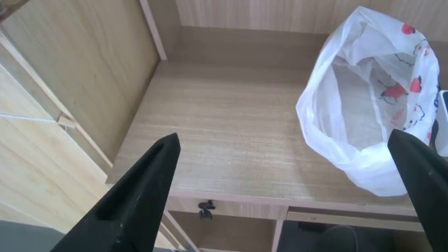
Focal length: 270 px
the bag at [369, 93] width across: 21.2 centimeters
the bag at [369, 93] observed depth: 57.6 centimeters
